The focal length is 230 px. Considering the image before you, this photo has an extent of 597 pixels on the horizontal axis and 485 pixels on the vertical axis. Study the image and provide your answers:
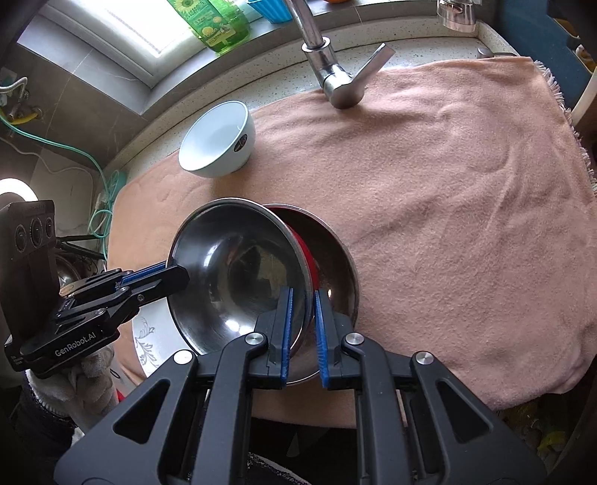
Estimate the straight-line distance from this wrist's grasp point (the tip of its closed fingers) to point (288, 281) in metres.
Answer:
0.03

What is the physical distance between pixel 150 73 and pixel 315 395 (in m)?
0.74

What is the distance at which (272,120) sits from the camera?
29.2 centimetres

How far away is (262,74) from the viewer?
371mm

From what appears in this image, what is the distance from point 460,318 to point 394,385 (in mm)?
171

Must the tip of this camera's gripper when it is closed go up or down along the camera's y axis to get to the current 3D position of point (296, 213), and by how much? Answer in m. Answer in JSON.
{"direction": "up", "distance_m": 0.053}

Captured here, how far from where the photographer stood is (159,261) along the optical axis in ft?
1.07

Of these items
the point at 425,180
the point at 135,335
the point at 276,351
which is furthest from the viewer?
the point at 135,335

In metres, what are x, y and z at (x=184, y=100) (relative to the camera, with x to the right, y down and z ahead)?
(-0.253, -0.298, 0.395)

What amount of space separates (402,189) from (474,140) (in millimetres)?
111

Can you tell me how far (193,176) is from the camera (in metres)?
0.33

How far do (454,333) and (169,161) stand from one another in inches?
19.92

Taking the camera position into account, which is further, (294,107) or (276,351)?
(294,107)

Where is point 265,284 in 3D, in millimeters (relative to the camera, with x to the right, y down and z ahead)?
(-25, 35, 163)

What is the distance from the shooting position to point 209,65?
1.097 feet

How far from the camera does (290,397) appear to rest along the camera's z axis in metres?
0.21

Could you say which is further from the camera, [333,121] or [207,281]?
[333,121]

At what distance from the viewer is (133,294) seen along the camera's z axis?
0.12 meters

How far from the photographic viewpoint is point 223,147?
0.29 meters

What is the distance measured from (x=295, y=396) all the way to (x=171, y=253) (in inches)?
7.79

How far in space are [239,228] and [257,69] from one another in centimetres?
37.4

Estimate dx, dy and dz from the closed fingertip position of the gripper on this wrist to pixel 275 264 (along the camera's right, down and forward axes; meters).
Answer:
(-0.018, -0.017, 0.031)

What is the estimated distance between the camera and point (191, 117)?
17.32 inches

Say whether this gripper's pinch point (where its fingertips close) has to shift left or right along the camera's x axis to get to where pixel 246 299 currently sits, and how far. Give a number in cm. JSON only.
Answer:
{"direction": "left", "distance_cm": 4.2}

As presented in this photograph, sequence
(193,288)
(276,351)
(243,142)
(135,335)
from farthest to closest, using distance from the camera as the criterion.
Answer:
(135,335)
(243,142)
(193,288)
(276,351)

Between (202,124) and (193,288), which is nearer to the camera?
(193,288)

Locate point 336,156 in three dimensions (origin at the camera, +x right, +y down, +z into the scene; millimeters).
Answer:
(40, -88, 244)
